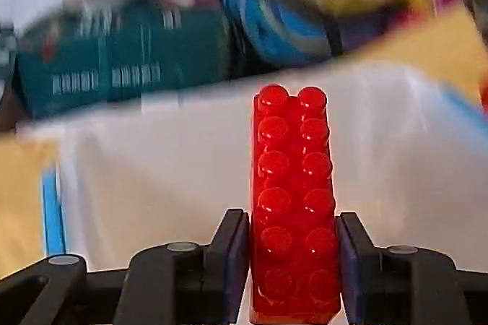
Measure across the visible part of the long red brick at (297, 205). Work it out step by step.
Actual size ≈ 2.1 cm
Edges: (252, 205), (335, 205)
Apparent size = 335 - 252 = 83 px
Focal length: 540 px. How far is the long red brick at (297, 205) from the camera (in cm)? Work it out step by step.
Depth = focal length × actual size / apparent size = 540 × 2.1 / 83 = 13.7 cm
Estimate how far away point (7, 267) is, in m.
0.358
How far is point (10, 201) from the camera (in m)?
0.410
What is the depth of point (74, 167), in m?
0.286
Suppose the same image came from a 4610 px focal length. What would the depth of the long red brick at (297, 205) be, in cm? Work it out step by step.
Depth = focal length × actual size / apparent size = 4610 × 2.1 / 83 = 116.6 cm
